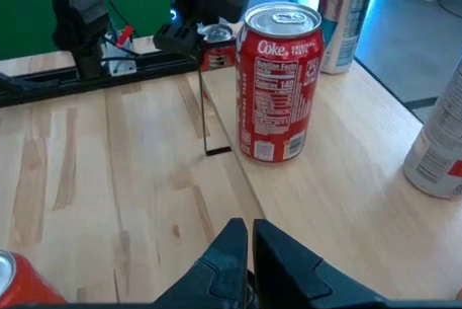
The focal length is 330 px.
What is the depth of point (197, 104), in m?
0.61
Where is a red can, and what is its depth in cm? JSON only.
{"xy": [279, 42], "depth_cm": 21.9}
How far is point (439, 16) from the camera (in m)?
2.65
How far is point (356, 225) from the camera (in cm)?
26.1
